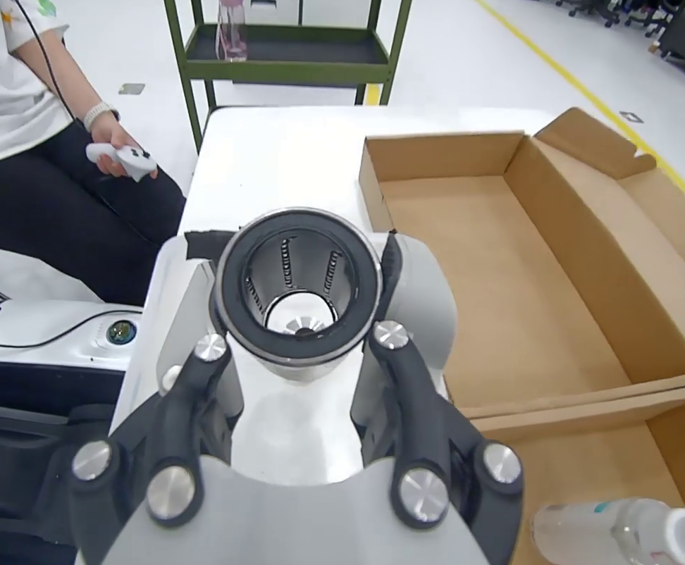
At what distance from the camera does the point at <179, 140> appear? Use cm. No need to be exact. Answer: Approx. 140 cm.
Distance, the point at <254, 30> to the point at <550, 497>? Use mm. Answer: Approx. 1419 mm.
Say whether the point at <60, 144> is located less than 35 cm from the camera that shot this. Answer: No.
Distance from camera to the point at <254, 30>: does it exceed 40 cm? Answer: Yes.
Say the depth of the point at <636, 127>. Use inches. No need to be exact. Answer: Approx. 72 in.
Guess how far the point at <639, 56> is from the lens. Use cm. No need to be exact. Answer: Approx. 258 cm.
